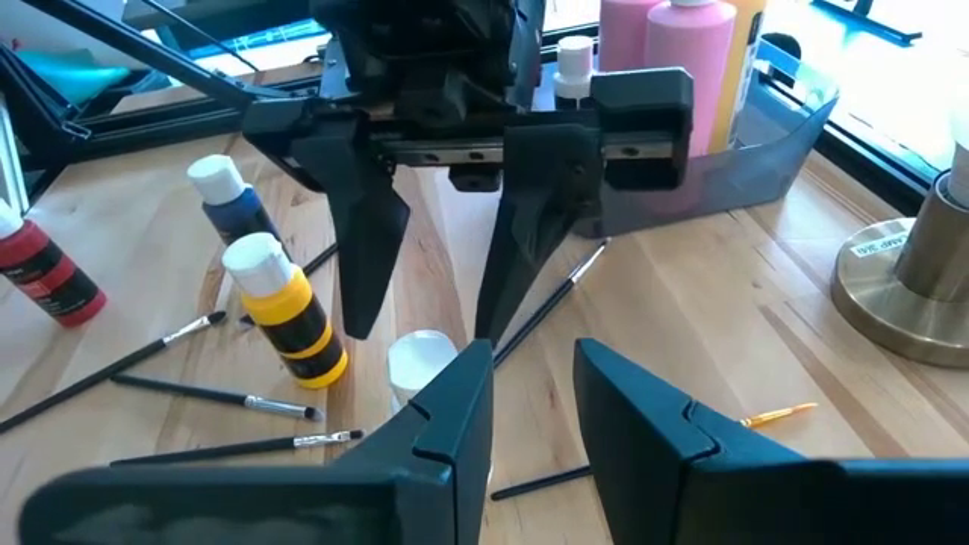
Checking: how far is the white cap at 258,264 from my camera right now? Roughly 23 cm.
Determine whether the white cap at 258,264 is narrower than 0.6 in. no
